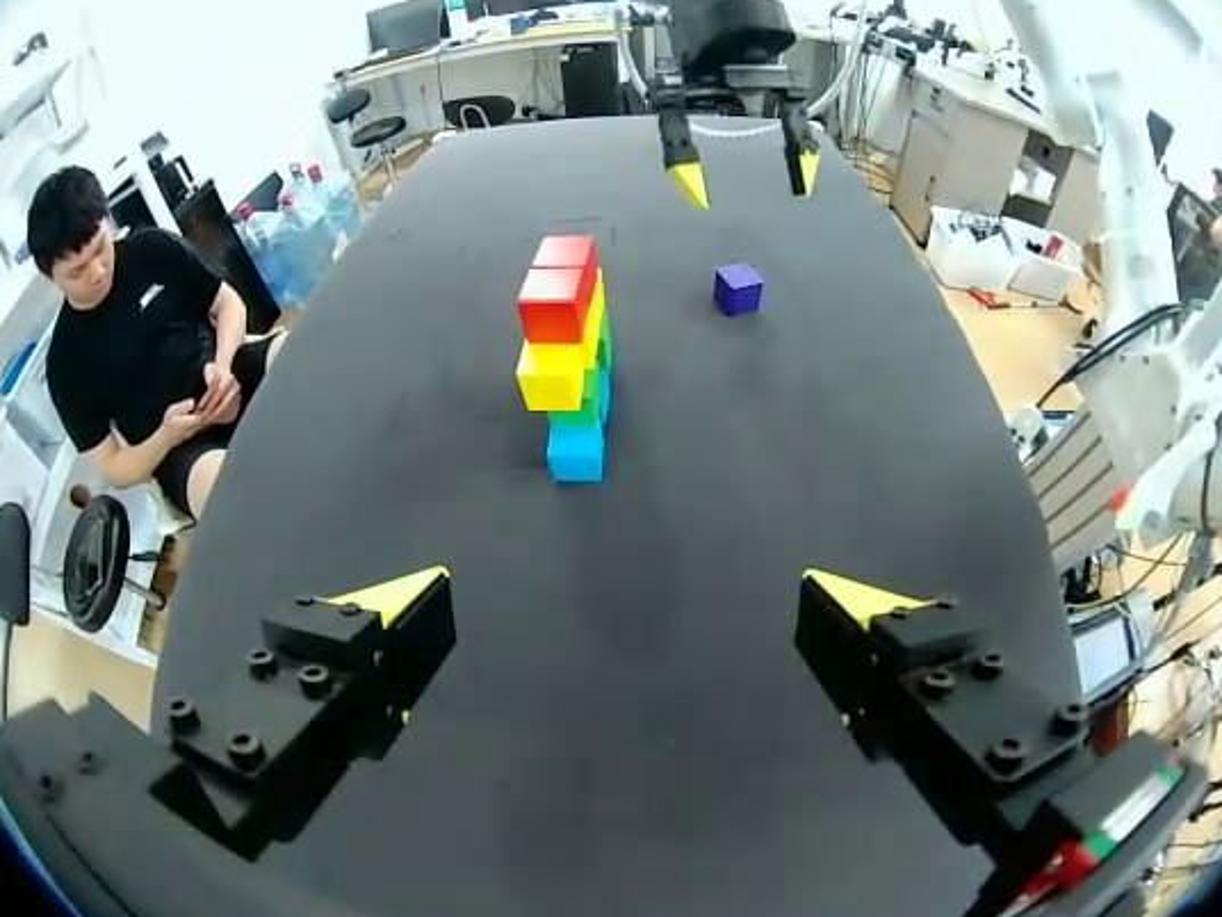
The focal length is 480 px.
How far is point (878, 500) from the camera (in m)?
0.28
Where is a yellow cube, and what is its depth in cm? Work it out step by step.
Location: (548, 382)
Endpoints: (518, 377), (582, 377)
Apparent span = 582 - 518 = 64 px
Real span ~ 3.4 cm
Distance = focal length * real span / apparent span = 480 * 3.4 / 64 = 25.5 cm
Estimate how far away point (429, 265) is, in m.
0.47
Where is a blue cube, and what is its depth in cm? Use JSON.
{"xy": [573, 448], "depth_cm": 28.5}
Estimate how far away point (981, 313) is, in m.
1.52
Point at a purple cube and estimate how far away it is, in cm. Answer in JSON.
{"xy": [735, 283], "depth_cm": 37.5}
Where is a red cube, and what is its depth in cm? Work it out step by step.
Location: (552, 299)
Endpoints: (555, 270), (561, 341)
Apparent span = sqrt((561 - 555)**2 + (341 - 270)**2) = 71 px
Real span ~ 3.8 cm
Distance = focal length * real span / apparent span = 480 * 3.8 / 71 = 25.7 cm
